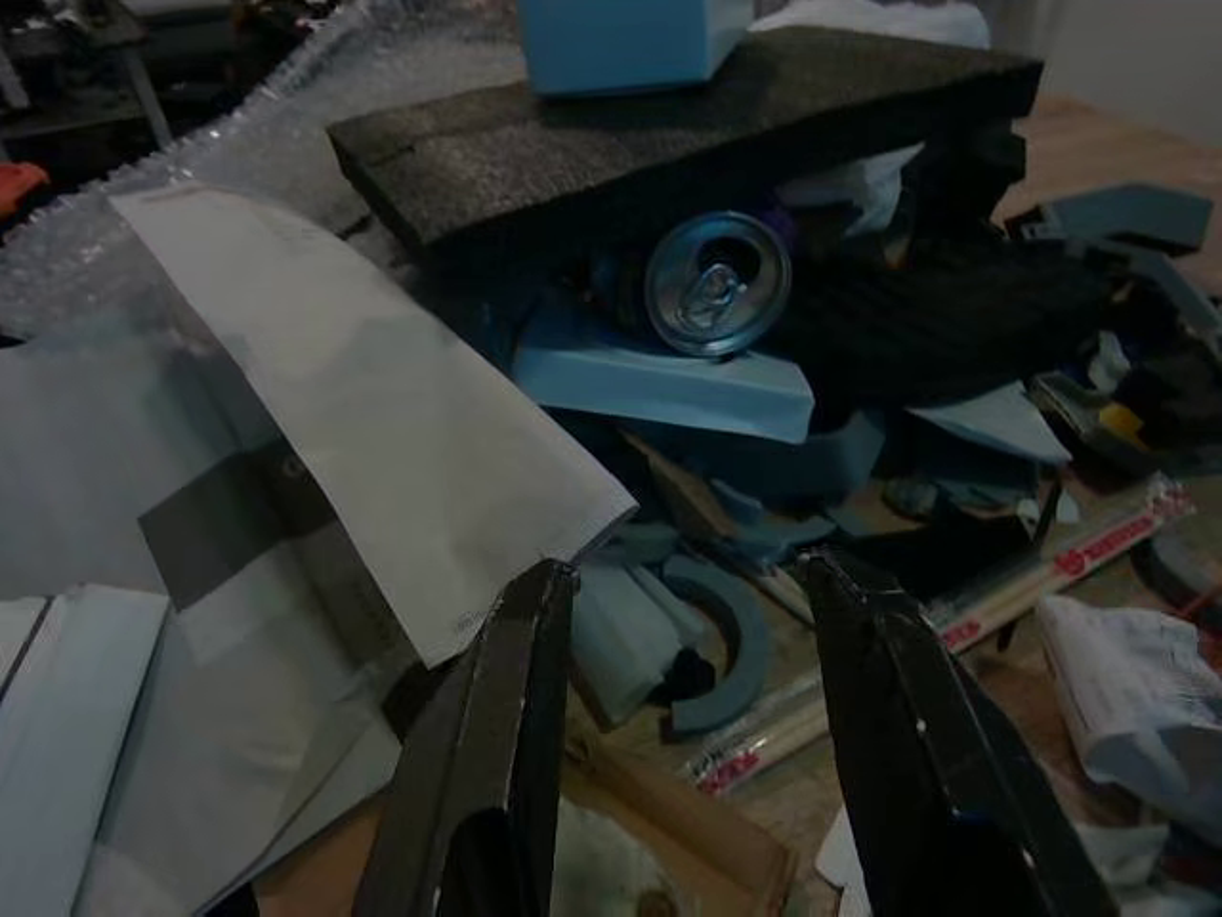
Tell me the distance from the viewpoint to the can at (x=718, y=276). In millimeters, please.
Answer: 268 millimeters
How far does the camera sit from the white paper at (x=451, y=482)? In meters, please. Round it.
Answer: 0.19 meters
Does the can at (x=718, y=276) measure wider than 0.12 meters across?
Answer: no
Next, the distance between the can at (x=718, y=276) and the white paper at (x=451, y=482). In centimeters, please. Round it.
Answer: 13 centimeters
